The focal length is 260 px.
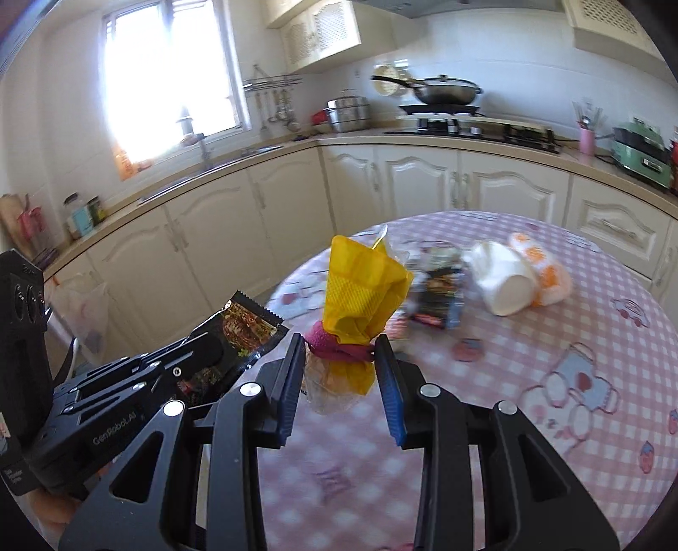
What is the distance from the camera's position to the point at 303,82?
158.9 cm

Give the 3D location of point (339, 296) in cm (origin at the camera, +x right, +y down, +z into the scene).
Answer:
(0.0, 0.9, 10.7)

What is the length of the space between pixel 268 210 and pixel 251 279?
372 millimetres

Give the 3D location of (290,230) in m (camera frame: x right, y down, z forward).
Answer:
(-0.260, -0.246, 1.399)

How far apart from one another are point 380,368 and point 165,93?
2.00 meters

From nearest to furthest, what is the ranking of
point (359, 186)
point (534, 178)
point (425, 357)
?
point (425, 357), point (534, 178), point (359, 186)

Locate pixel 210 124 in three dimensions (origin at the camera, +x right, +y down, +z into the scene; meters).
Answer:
(-0.904, -1.069, 1.474)

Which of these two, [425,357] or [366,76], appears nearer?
[425,357]

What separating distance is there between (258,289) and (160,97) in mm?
1483

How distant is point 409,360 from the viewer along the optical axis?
212 mm

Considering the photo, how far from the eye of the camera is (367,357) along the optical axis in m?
0.11

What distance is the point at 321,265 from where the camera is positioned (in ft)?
1.19

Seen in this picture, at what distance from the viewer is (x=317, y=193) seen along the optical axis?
142.1 centimetres

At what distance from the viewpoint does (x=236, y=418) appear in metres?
0.06

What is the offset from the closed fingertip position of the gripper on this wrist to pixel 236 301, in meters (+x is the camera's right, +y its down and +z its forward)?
(-0.076, -0.017, 0.053)

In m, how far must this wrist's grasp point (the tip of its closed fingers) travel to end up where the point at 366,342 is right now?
0.02

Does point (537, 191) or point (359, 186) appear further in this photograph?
point (359, 186)

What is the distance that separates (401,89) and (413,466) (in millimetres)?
1752

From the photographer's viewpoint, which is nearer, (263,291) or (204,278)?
(204,278)

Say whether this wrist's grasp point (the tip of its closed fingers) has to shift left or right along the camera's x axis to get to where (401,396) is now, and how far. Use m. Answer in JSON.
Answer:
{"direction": "right", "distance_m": 0.019}

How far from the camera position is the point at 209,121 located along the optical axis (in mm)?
1458

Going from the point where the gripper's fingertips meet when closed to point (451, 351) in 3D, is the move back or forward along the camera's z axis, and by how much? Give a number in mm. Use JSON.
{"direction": "forward", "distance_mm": 81}

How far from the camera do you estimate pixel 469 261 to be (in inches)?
10.30

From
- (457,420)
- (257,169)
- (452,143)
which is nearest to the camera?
(457,420)

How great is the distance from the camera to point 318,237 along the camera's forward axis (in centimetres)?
154.6

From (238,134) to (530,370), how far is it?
189.9 cm

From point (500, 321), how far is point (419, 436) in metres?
0.21
